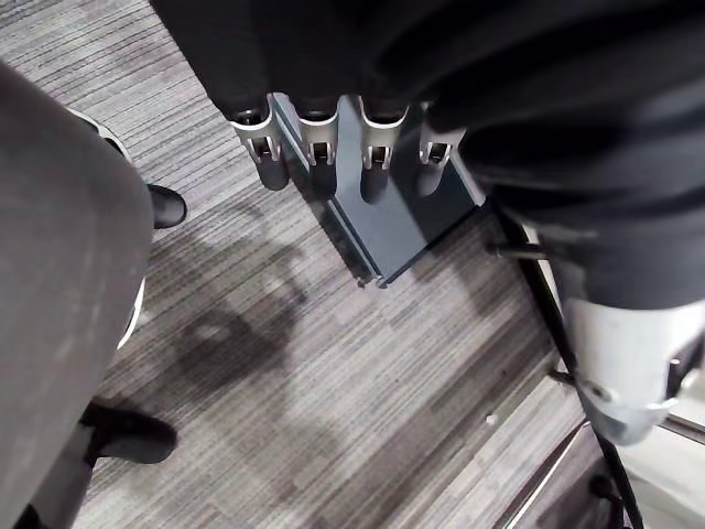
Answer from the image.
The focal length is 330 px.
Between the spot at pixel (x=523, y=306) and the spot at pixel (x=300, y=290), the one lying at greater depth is the spot at pixel (x=523, y=306).
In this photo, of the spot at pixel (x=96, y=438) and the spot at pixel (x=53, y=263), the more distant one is the spot at pixel (x=96, y=438).
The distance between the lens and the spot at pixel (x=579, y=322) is 9 cm.
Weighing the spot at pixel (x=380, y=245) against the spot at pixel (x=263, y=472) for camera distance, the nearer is the spot at pixel (x=380, y=245).
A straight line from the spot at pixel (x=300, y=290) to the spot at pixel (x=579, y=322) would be 55 cm long.
